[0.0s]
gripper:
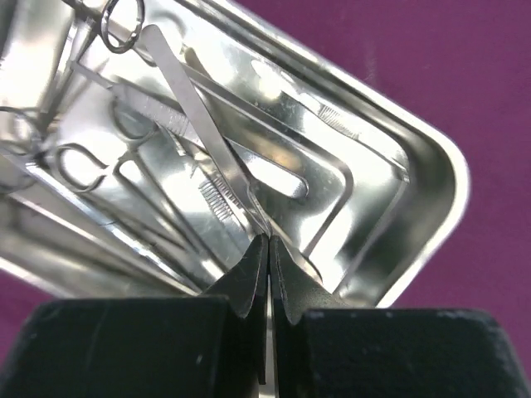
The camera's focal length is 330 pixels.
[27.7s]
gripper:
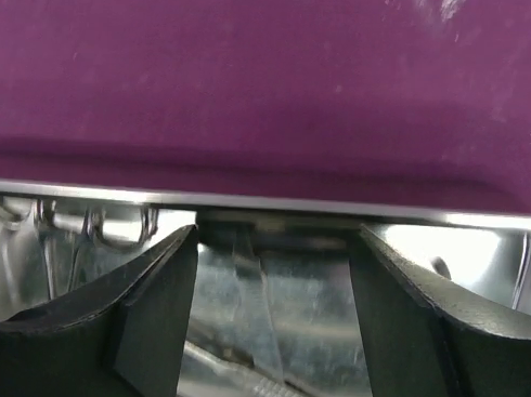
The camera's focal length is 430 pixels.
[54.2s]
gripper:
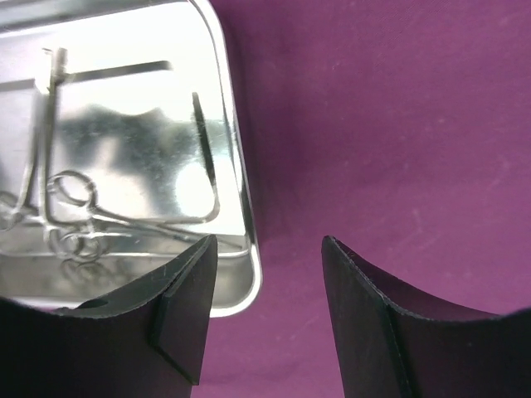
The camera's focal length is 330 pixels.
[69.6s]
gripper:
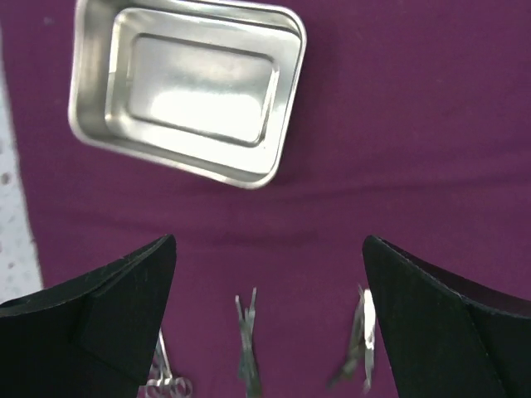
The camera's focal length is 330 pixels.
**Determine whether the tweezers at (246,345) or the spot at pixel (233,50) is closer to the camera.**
spot at pixel (233,50)

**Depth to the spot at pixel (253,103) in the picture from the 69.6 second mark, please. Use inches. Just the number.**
13.5

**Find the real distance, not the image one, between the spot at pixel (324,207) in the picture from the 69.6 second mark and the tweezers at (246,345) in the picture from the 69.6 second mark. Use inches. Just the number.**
7.7

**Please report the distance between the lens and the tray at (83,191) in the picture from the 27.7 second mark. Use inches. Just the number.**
5.7

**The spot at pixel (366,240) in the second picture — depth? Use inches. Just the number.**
4.9

